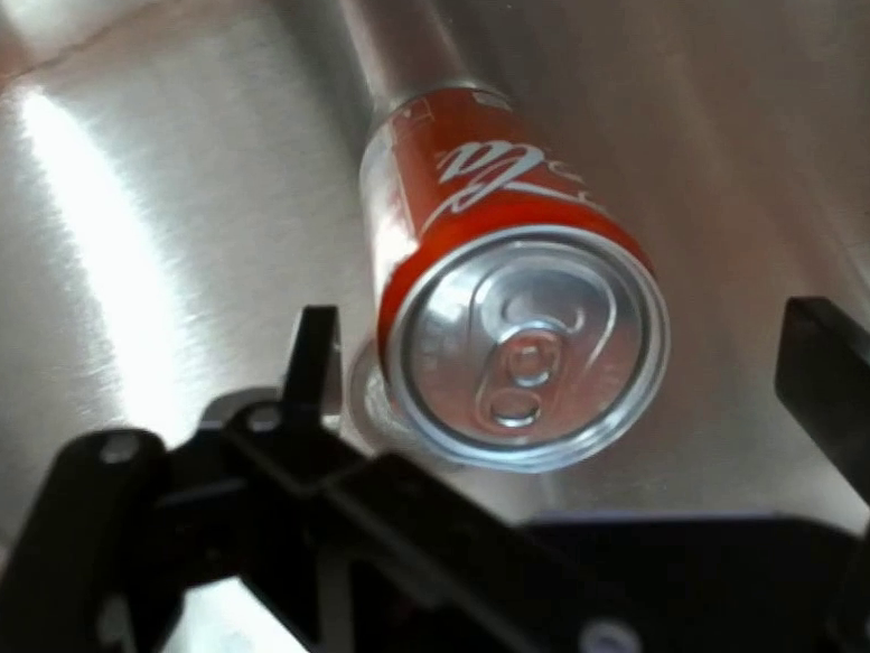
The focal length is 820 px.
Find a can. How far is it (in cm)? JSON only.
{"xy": [520, 335], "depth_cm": 15.4}
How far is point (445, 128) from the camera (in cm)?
20.0
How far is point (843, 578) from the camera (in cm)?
7.6
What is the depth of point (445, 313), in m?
0.15
